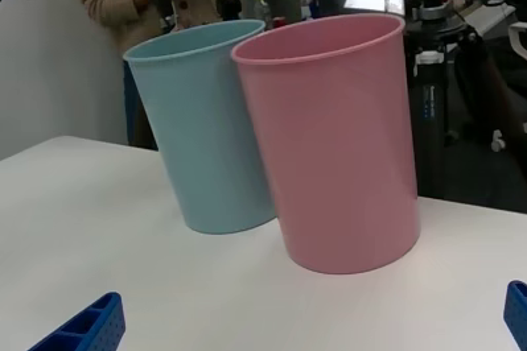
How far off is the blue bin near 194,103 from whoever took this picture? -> 53.7cm
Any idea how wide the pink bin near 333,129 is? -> 14.2cm
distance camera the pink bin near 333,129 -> 43.6cm
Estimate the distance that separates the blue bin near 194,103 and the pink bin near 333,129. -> 17.4cm
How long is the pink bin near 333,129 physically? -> 26.1cm
